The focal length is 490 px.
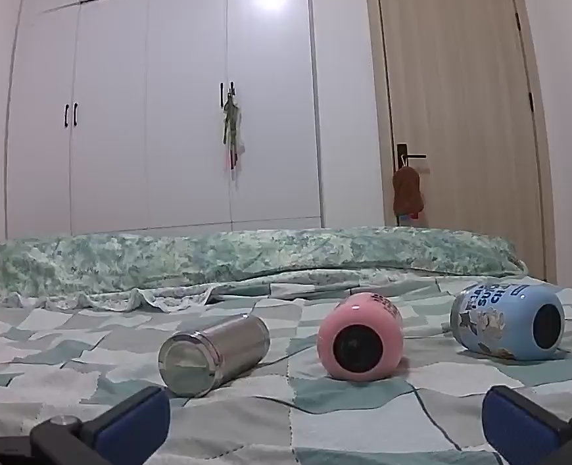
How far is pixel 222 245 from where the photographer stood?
127.2 cm

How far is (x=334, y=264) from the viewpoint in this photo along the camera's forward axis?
1.16m

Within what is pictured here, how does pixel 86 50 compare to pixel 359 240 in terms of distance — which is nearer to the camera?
pixel 359 240

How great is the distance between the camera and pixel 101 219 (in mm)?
2420

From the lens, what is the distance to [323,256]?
1.18 meters

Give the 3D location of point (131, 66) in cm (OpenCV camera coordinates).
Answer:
(-83.5, -89.3, 244.3)

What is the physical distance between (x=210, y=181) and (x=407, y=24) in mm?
1327

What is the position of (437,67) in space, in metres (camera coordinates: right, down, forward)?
(0.778, -0.881, 2.405)

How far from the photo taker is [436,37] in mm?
2411

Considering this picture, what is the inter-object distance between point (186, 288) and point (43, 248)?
551 millimetres

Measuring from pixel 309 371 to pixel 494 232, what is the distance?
2158mm

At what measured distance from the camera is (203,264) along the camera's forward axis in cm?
121.2

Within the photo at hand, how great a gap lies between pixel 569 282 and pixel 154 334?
2253 mm

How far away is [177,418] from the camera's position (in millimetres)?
352

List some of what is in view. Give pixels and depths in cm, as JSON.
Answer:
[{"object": "blue cup", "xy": [509, 322], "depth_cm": 44.6}, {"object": "steel cup", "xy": [213, 355], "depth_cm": 43.9}, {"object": "checked quilt", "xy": [363, 462], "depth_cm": 24.2}, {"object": "pink cup", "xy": [361, 335], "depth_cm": 44.1}]

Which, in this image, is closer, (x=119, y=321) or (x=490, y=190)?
(x=119, y=321)

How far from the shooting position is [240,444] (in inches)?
11.08

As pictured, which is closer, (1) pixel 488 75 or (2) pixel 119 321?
(2) pixel 119 321
